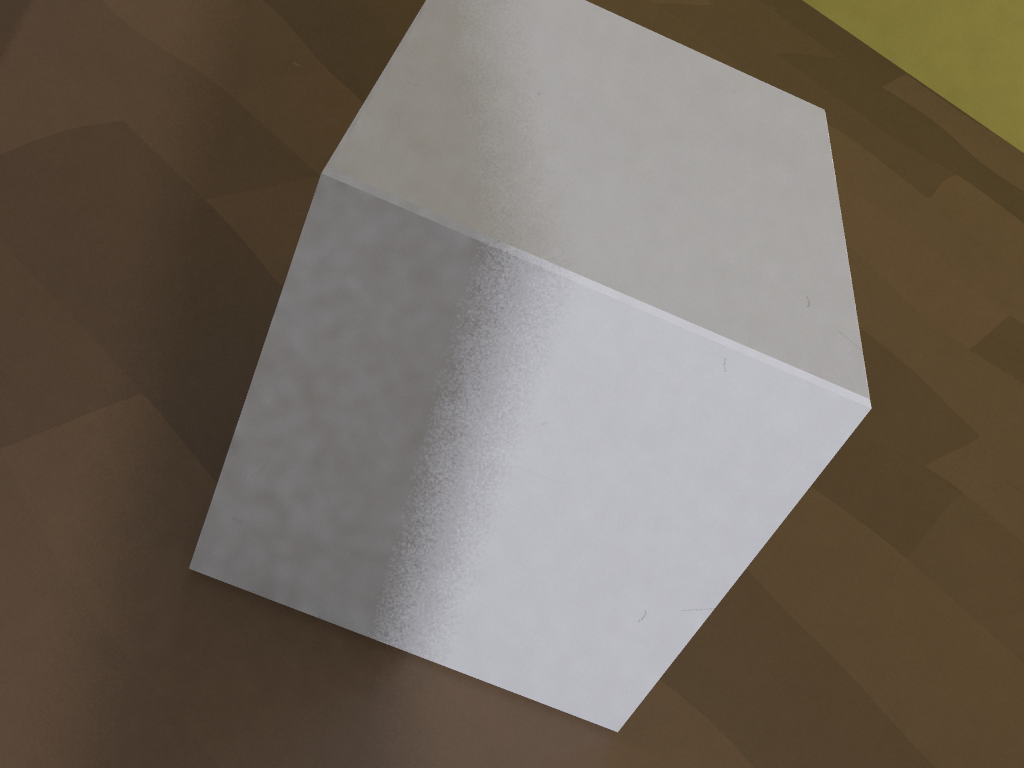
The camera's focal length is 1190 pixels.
Point [810, 439] is how far from the camera? [centimetres] 17.5 cm.
Could you estimate how far the box @ [545, 355] is from the camera? [centimetres] 17.3 cm.
Which of these is closer to the viewer: point [498, 382] or point [797, 648]? Point [498, 382].
What depth would a depth sensor at the camera report for point [669, 400]? [centimetres] 17.5 cm.
Which one's further back, point [987, 541] or point [489, 156]? Point [987, 541].
How far is the box @ [545, 355] from point [669, 400]? [centimetres] 1.9 cm.
How far away from the viewer does point [855, 317] sit? [centimetres] 18.7 cm.
distance from point [855, 317] to point [810, 439]? [centimetres] 2.4 cm.
